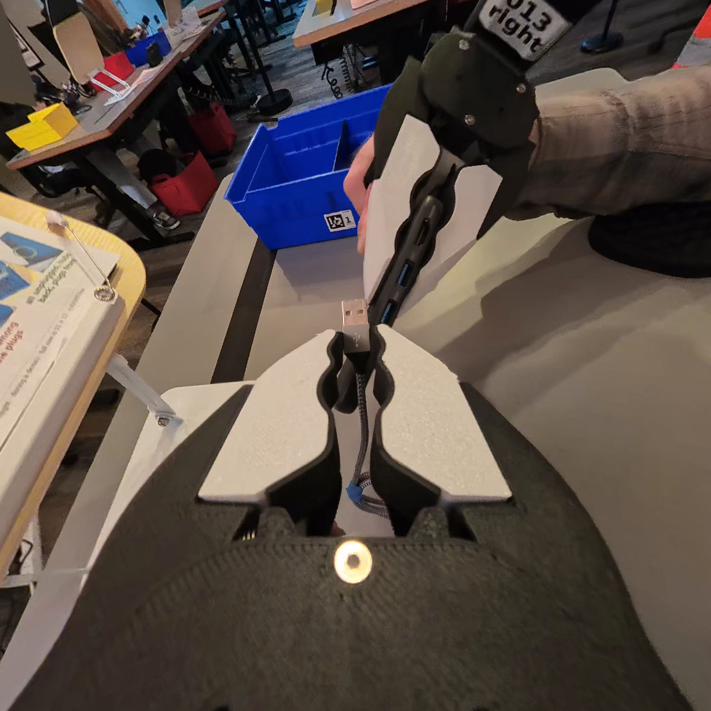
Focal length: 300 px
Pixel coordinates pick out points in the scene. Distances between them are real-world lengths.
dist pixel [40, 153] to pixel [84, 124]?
0.29 m.
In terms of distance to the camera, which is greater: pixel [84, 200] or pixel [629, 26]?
Pixel [84, 200].
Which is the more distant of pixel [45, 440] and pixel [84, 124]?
Pixel [84, 124].
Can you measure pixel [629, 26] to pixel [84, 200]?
5.03 m.
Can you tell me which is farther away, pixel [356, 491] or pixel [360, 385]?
Pixel [356, 491].
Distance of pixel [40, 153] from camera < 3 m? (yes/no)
Yes.
